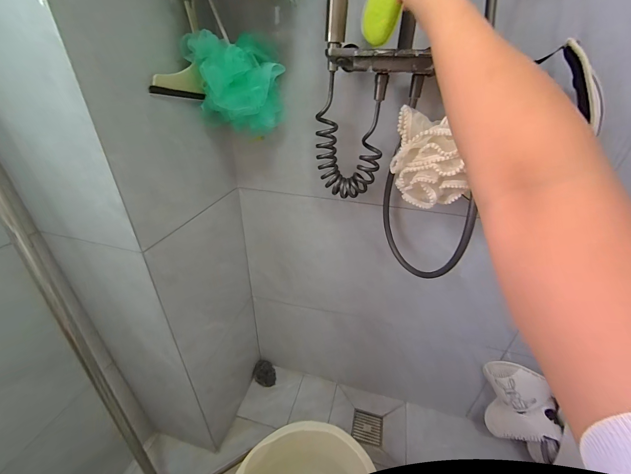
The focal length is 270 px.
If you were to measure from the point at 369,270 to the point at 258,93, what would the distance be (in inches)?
21.03

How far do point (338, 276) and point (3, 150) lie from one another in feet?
2.42

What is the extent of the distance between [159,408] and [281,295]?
1.715 ft

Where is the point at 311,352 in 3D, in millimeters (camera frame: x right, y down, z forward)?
(-17, 457, 1063)

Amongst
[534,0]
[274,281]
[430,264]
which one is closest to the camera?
[534,0]

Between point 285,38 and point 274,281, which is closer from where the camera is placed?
point 285,38

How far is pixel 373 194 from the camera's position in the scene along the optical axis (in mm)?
636

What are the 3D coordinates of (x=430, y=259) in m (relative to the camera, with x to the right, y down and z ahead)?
(0.285, 0.057, 0.667)

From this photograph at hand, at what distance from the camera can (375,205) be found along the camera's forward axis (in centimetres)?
64.6

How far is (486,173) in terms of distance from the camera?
0.22 metres

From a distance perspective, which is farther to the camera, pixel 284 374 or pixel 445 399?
pixel 284 374

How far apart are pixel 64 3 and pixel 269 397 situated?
1.21 meters

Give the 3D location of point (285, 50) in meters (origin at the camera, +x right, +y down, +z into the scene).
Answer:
(-0.062, -0.380, 0.548)

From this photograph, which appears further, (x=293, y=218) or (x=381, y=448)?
(x=381, y=448)

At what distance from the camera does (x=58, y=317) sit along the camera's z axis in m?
0.50

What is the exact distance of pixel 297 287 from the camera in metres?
0.88

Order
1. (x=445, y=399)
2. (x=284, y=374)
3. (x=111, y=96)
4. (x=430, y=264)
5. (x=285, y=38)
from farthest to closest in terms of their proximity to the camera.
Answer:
(x=284, y=374), (x=445, y=399), (x=430, y=264), (x=285, y=38), (x=111, y=96)

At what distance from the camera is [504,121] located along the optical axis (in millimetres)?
205

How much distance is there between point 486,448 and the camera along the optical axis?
2.962ft

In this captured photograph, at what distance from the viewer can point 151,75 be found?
1.398ft

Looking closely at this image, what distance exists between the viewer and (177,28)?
46.0 cm

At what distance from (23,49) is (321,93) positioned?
0.46 metres

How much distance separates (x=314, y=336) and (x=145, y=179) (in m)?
0.79
